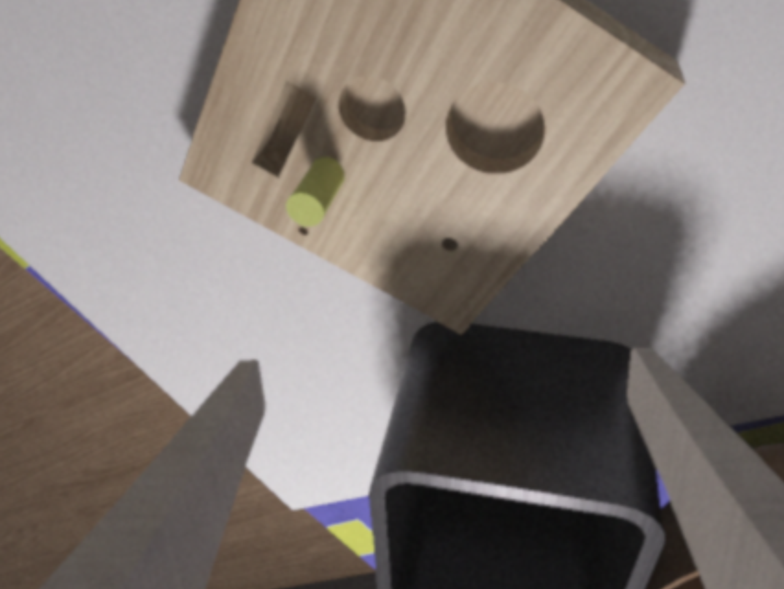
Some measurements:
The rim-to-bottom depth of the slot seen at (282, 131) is 1.9 centimetres.
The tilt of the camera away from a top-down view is 43°.
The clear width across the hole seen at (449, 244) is 0.7 centimetres.
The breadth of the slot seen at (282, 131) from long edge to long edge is 1.3 centimetres.
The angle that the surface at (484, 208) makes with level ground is 0°.
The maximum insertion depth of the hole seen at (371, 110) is 1.1 centimetres.
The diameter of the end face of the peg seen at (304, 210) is 1.5 centimetres.
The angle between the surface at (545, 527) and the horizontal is 90°.
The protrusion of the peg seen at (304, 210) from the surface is 2.8 centimetres.
